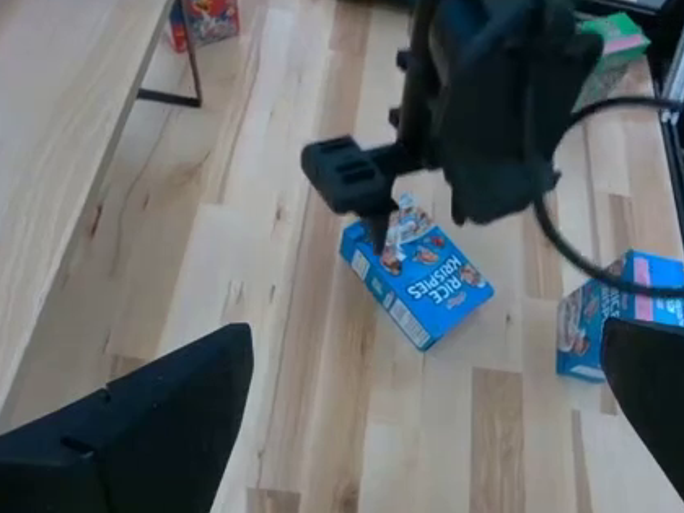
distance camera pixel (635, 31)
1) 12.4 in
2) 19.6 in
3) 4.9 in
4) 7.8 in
2
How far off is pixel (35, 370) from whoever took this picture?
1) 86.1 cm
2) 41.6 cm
2
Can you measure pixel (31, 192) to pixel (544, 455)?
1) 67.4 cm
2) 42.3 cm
2
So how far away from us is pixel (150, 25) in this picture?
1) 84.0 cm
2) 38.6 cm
2
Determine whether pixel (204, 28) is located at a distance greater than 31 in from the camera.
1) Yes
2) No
2
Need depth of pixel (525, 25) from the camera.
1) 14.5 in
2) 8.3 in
2
